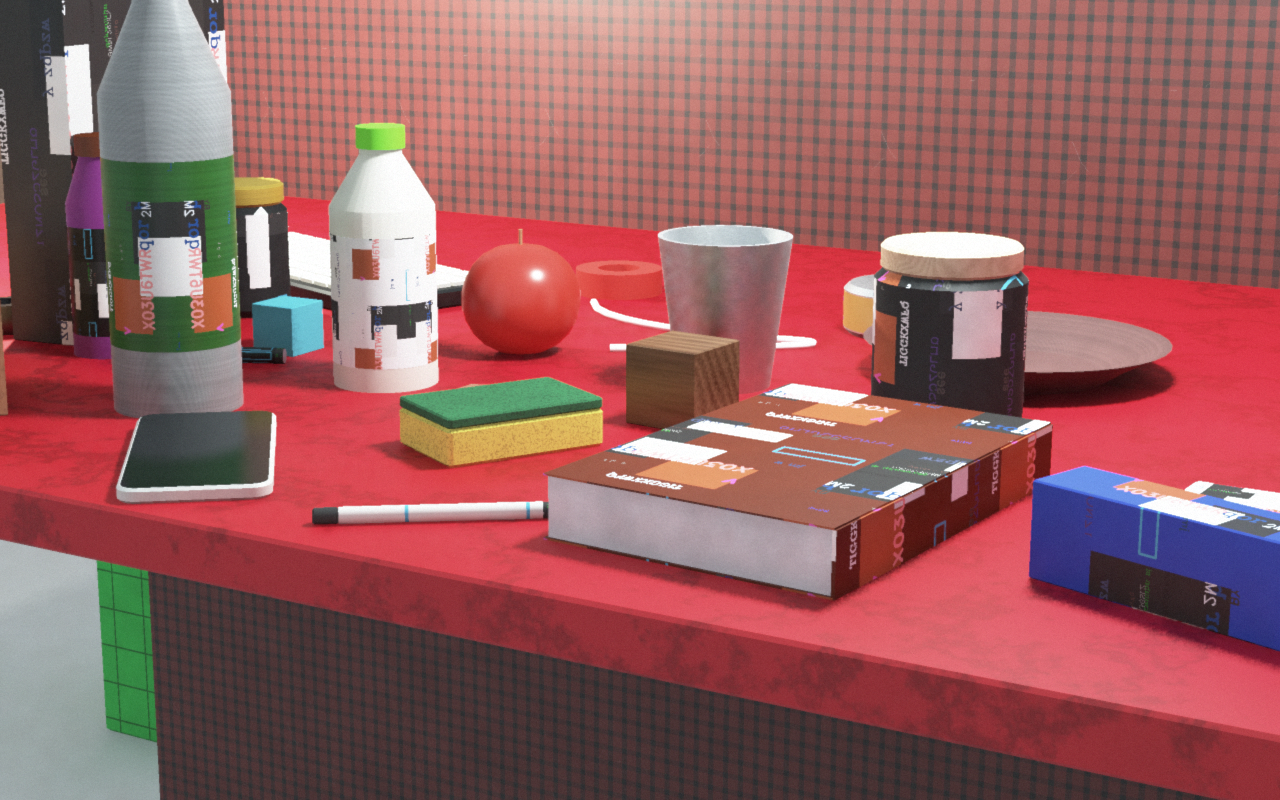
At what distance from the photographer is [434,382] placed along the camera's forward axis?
132.3 centimetres

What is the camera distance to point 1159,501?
90.9cm

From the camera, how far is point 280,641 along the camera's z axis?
2269 millimetres

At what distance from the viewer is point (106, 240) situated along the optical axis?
1.229 m

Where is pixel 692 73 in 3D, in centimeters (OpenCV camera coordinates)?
(4.7, -29.0, 188.0)

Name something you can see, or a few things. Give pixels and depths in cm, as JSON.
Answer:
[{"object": "jar", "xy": [951, 322], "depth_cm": 117.3}, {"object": "bottle", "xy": [383, 270], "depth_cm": 128.3}]

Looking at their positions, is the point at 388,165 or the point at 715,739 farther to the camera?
the point at 715,739

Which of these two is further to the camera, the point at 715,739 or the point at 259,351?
the point at 715,739

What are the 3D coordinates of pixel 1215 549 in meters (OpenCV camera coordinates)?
(0.238, 0.062, 0.876)

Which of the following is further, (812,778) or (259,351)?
(812,778)

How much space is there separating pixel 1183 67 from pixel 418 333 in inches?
27.60

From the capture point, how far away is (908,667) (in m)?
0.846

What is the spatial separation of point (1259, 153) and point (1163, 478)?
61.1 cm

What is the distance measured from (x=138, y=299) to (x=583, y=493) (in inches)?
14.24

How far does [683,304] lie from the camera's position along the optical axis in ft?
4.230

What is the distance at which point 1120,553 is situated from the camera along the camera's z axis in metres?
0.912

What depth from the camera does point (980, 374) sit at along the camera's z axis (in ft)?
3.875

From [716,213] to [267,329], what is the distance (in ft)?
1.953
